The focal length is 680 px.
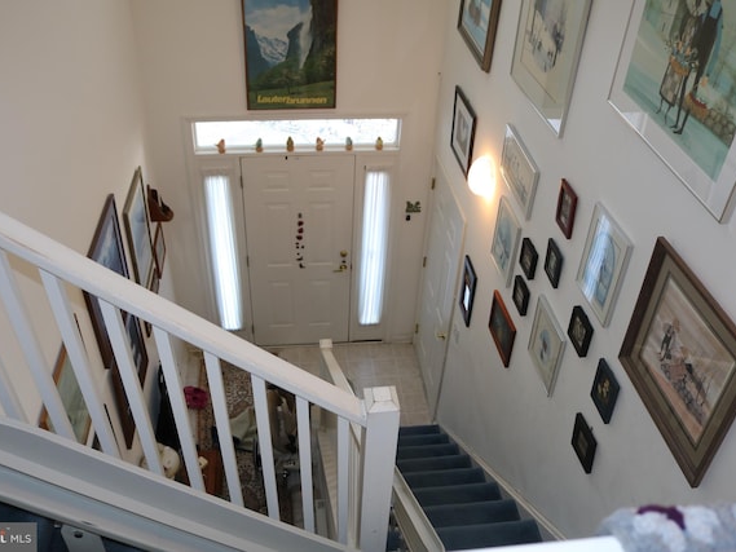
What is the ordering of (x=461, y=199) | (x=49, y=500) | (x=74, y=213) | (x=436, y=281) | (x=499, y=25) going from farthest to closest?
(x=436, y=281), (x=461, y=199), (x=499, y=25), (x=74, y=213), (x=49, y=500)

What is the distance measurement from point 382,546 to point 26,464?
1029 mm

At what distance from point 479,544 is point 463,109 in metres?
2.63

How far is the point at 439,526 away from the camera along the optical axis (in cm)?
355

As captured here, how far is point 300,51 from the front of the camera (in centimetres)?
493

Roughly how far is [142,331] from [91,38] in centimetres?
187

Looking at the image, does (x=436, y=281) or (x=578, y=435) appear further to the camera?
(x=436, y=281)

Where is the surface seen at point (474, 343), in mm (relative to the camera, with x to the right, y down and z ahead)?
(691, 439, 4472)

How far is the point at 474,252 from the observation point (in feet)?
14.4

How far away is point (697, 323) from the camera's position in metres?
2.00

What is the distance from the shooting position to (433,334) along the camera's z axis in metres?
5.70

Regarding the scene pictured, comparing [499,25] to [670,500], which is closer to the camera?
[670,500]

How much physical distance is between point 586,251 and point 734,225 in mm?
876

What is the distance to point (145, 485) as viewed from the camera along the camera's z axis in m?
1.76

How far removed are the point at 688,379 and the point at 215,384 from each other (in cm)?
139

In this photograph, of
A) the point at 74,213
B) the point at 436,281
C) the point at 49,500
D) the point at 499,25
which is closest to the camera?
the point at 49,500

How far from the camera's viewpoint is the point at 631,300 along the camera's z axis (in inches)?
94.3

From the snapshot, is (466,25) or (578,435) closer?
(578,435)

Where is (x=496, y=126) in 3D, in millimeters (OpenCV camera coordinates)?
(719, -843, 3857)

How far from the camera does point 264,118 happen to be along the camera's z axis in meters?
5.23

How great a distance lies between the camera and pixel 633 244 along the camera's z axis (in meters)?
2.36

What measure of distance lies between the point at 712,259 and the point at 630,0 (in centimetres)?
97

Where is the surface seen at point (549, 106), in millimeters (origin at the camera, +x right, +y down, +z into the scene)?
(801, -749, 3038)
